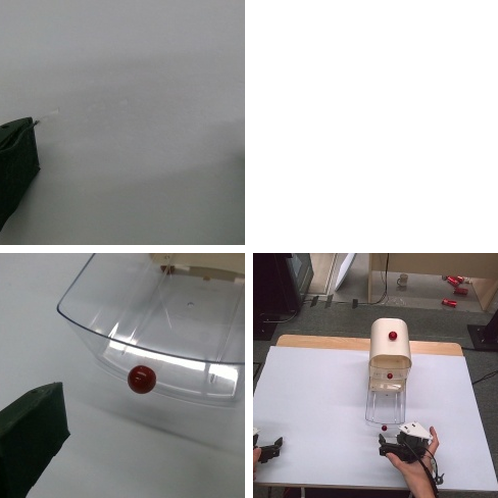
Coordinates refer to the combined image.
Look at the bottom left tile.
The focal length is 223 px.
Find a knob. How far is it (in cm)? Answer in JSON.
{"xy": [142, 380], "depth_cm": 13.9}
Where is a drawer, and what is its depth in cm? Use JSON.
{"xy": [169, 324], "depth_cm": 20.4}
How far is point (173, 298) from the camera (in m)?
0.224
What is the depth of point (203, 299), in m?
0.217
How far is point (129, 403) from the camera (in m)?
0.166
